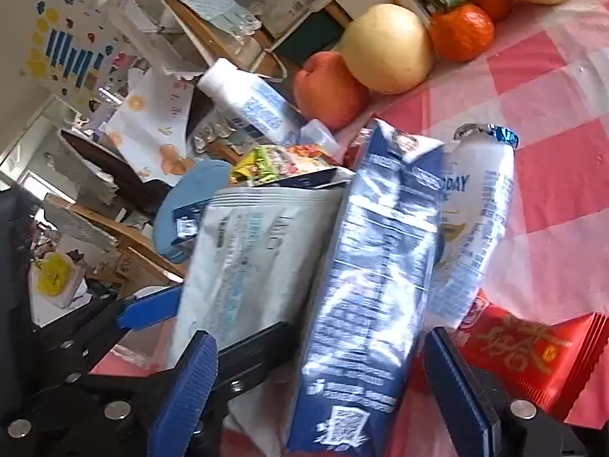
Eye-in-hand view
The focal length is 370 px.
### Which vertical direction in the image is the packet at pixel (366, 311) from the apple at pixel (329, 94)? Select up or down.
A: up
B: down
B

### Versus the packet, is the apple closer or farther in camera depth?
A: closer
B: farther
B

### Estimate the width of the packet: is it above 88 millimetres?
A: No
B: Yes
A

